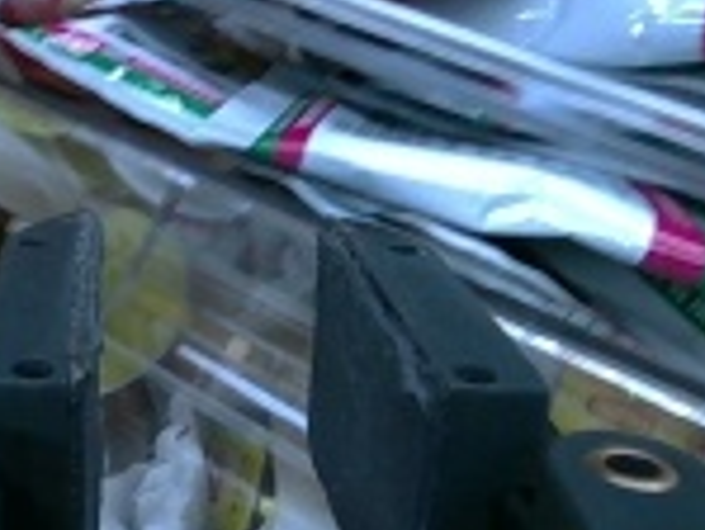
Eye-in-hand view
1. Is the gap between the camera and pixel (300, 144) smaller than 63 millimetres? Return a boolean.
False
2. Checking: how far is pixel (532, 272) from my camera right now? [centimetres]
Roughly 13.9 centimetres
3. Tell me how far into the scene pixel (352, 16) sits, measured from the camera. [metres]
Roughly 0.160 metres
